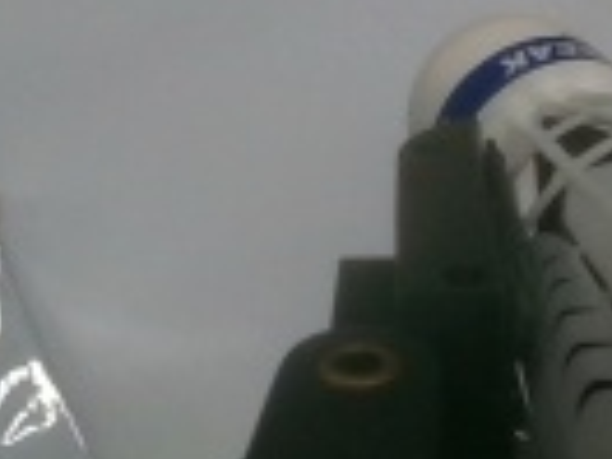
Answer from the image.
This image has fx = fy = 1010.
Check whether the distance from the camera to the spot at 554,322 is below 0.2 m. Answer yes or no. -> yes
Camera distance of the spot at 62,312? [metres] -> 0.335 m
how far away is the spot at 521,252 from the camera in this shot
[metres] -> 0.100 m
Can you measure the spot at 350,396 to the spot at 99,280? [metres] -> 0.275 m
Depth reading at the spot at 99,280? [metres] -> 0.338 m
